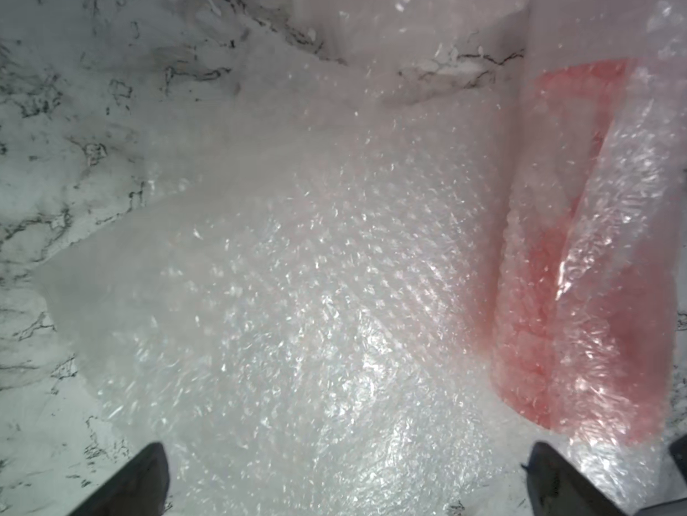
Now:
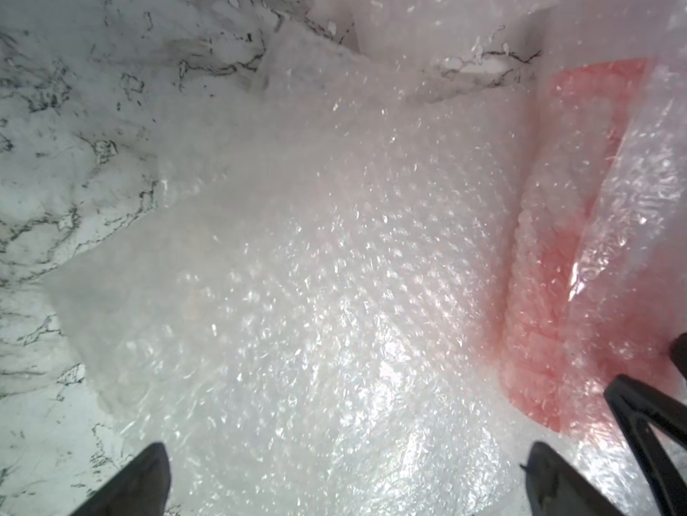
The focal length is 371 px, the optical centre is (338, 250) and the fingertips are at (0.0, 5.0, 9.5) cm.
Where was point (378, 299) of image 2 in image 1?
[360, 294]
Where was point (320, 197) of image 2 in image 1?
[298, 196]
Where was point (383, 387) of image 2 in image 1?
[366, 379]
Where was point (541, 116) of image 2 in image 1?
[523, 117]
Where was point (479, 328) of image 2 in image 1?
[460, 322]
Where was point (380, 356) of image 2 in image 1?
[362, 348]
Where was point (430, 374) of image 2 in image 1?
[412, 366]
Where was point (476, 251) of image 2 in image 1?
[454, 246]
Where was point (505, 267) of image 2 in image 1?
[489, 265]
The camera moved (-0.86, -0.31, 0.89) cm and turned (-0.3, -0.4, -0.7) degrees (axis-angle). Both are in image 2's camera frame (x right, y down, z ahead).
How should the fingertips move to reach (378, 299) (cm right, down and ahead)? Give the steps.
Same point in image 1: (360, 294)
Lens distortion: small
Corrected for the turn = (360, 294) rotated by (0.3, 0.4, 0.7) degrees = (362, 292)
Parallax in x = 362 - 378 = -16 px
Pixels from centre = 362 - 338 = 24 px
Depth = (focal length * move right - pixels from centre * move ahead) / parallax = (371 * (-0.86) - 24 * 0.89) / (-16) = (-319.06 - 21.36) / (-16) = -340.42 / (-16) = 21.3 cm
Right of the camera ~ 2.3 cm
Down from the camera ~ 2.6 cm
From the fingertips = (right, down, depth) - fingertips = (2.3, 2.6, 21.3) - (0.0, 5.0, 9.5) = (2.3, -2.4, 11.8) cm
Between the fingers? no
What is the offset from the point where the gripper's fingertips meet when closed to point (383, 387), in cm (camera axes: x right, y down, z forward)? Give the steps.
Same point in image 1: (366, 379)
Lens distortion: small
Corrected for the turn = (366, 379) rotated by (0.3, 0.4, 0.7) degrees = (367, 377)
Parallax in x = 367 - 383 = -16 px
Pixels from centre = 367 - 338 = 29 px
Depth = (focal length * move right - pixels from centre * move ahead) / parallax = (371 * (-0.86) - 29 * 0.89) / (-16) = (-319.06 - 25.81) / (-16) = -344.87 / (-16) = 21.6 cm
Right of the camera ~ 2.6 cm
Down from the camera ~ 7.4 cm
From the fingertips = (right, down, depth) - fingertips = (2.6, 7.4, 21.6) - (0.0, 5.0, 9.5) = (2.6, 2.4, 12.1) cm
Between the fingers? no
